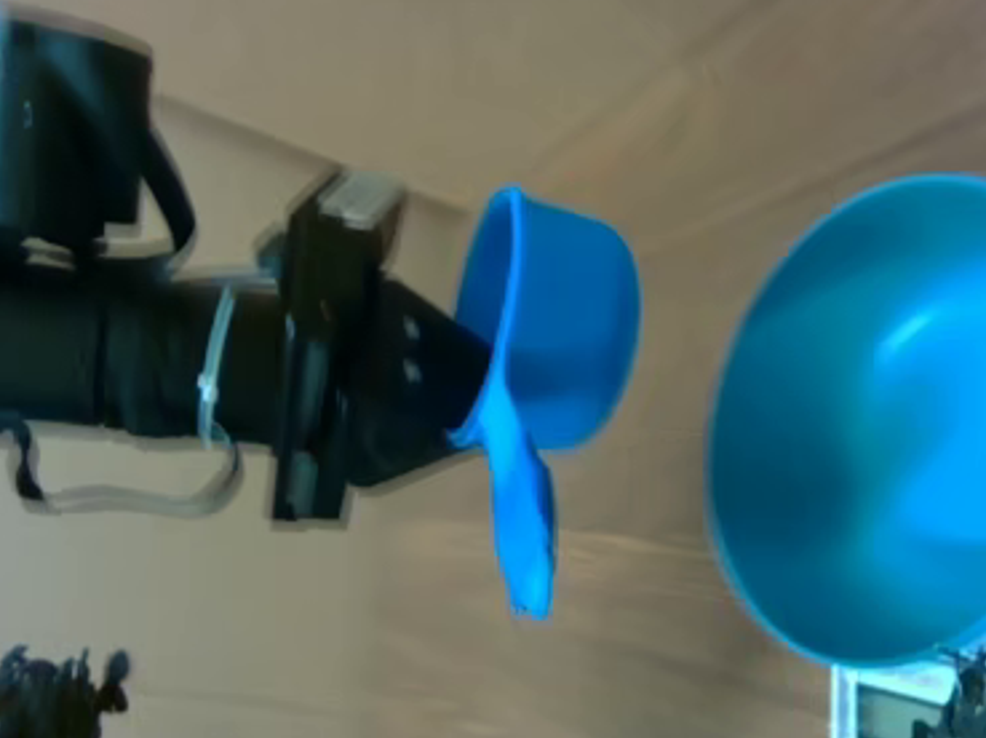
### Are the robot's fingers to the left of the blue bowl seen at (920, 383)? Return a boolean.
true

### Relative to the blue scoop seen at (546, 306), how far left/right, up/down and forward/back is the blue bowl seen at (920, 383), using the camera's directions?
right: 15 cm, then down: 2 cm, then forward: 9 cm

